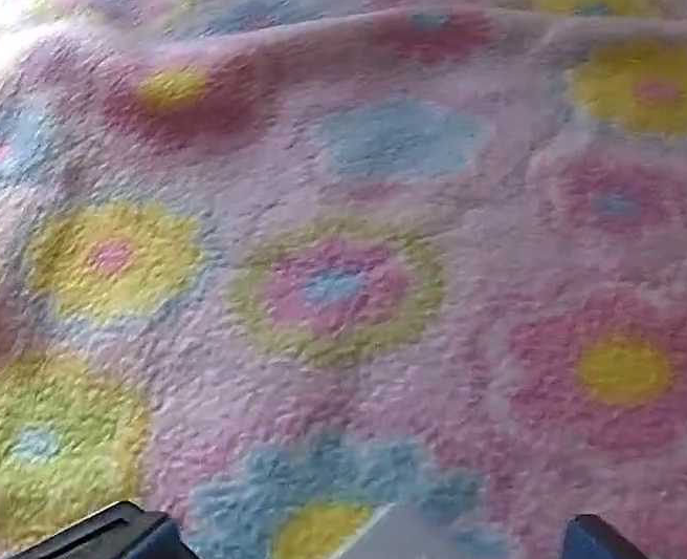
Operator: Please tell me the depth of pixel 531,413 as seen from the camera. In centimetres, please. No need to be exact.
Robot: 18 cm.
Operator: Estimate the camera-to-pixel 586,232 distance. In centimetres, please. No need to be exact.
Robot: 21 cm.
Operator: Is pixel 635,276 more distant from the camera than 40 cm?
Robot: No.
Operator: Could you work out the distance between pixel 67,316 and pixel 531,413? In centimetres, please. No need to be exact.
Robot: 13 cm.
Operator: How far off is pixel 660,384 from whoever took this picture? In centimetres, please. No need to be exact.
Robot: 18 cm.
